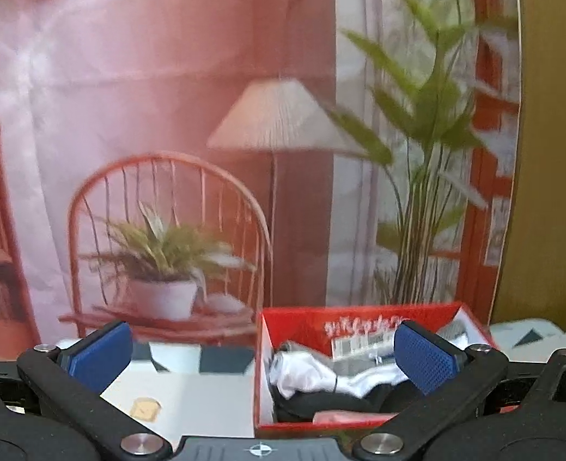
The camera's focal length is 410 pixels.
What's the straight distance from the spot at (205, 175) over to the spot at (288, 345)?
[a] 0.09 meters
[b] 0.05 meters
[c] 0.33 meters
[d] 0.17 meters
c
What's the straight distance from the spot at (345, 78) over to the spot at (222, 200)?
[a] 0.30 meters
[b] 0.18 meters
a
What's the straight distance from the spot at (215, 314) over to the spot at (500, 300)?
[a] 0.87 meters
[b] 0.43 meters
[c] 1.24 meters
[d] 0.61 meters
d
